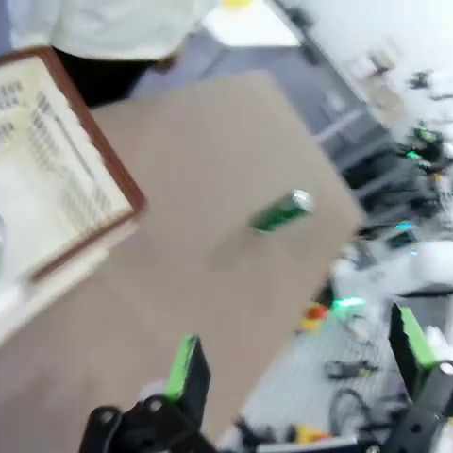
Not the length, the width: how wide is the green can at 282,210 (cm)? Roughly is fine. Return JSON.
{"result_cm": 5}
Which of the two, the green can at 282,210 or the basket at 86,152, is further from the camera? Return JSON.
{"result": "green can"}
